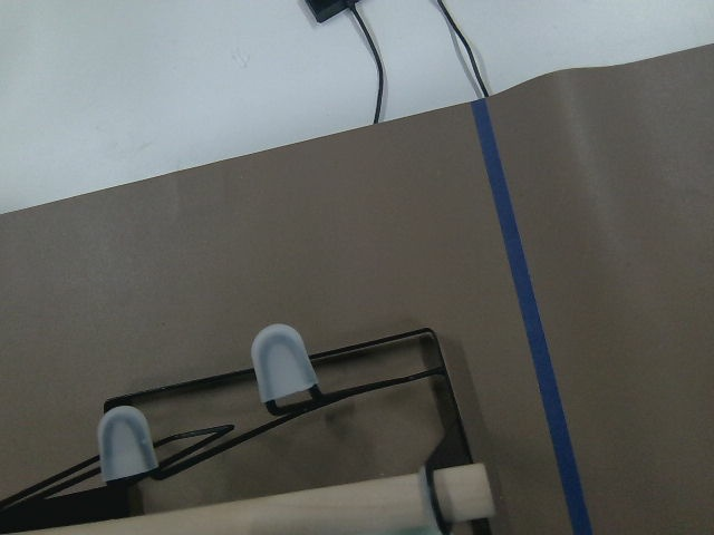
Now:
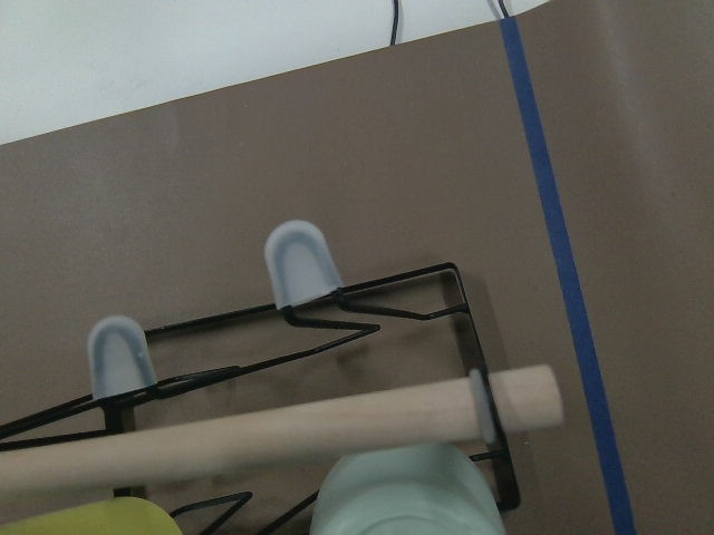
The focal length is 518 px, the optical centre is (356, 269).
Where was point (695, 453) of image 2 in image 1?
[656, 507]
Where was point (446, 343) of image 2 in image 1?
[426, 403]
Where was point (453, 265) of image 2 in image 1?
[431, 330]
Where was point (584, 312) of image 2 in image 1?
[551, 374]
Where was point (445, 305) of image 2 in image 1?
[424, 367]
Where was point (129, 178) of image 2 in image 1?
[133, 245]
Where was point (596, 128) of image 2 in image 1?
[560, 202]
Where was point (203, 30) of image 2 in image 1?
[202, 96]
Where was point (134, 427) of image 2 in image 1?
[136, 482]
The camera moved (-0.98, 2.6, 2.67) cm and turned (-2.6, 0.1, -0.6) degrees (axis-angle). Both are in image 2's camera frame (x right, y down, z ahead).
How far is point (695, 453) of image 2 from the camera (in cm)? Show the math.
Match in image 1: (656, 507)
Lens distortion: small
Corrected for the turn = (656, 507) rotated by (2.6, -0.1, 0.6) degrees = (647, 482)
Shift in x = 647 - 695 = -48 px
Pixels from centre = 647 - 356 = 291 px
Depth = (focal length * move right - pixels from centre * move ahead) / shift = (518 * (-0.98) - 291 * 2.67) / (-48) = (-507.64 - 776.97) / (-48) = -1284.61 / (-48) = 26.8 cm
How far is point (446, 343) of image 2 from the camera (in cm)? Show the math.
Match in image 1: (426, 403)
Lens distortion: small
Corrected for the turn = (426, 403) rotated by (2.6, -0.1, 0.6) degrees = (423, 379)
Shift in y = 379 - 343 = 36 px
Pixels from centre = 379 - 269 = 110 px
Depth = (focal length * move down - pixels from centre * move ahead) / shift = (518 * 2.6 - 110 * 2.67) / 36 = (1346.8 - 293.7) / 36 = 1053.1 / 36 = 29.3 cm
